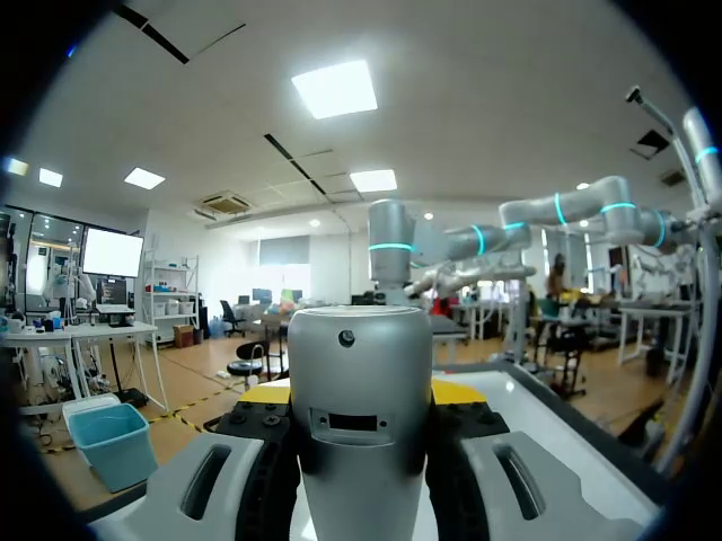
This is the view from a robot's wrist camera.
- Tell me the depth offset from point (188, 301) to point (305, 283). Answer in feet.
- 4.2ft.
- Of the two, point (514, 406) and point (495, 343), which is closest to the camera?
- Point (514, 406).
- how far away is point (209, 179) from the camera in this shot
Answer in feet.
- 8.7ft.
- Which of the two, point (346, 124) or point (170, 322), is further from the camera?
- Point (170, 322).
